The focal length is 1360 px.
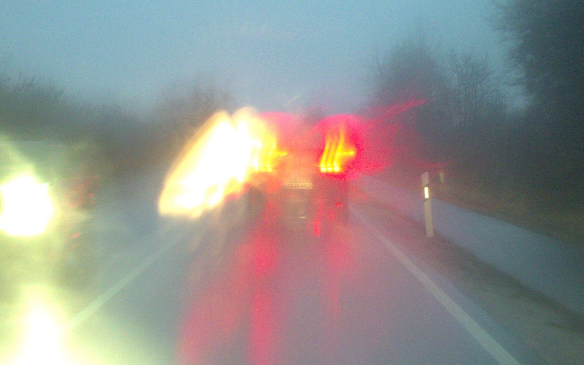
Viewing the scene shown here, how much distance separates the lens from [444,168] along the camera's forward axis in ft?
74.6

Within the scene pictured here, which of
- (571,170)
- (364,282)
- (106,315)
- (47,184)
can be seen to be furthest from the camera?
(571,170)

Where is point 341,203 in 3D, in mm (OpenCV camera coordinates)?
(793, 324, 21688)

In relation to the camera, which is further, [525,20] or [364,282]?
[525,20]

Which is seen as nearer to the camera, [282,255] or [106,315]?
[106,315]

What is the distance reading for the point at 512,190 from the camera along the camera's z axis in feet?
150

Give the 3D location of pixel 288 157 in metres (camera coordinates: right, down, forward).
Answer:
(-0.05, -0.40, 21.76)

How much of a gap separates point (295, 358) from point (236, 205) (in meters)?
2.57

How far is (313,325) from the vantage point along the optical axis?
21.6 meters

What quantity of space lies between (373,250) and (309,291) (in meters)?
1.21

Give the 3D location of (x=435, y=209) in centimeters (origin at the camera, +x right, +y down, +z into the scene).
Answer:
(239, 45, 2267)

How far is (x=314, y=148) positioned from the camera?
21.7 metres

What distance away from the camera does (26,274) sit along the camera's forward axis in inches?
613

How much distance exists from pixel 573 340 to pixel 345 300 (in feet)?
33.3

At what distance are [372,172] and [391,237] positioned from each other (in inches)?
47.6

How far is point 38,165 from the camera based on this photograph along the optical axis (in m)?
15.9

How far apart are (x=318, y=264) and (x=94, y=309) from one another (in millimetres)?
9787

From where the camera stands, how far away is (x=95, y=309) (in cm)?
1228

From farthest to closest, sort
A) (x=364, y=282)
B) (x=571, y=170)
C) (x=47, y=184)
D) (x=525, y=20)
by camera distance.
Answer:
(x=571, y=170)
(x=525, y=20)
(x=364, y=282)
(x=47, y=184)

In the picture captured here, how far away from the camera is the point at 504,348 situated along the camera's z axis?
10408mm

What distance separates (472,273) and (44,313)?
5.29 meters

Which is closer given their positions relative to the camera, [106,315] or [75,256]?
[106,315]

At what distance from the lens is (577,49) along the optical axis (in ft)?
103
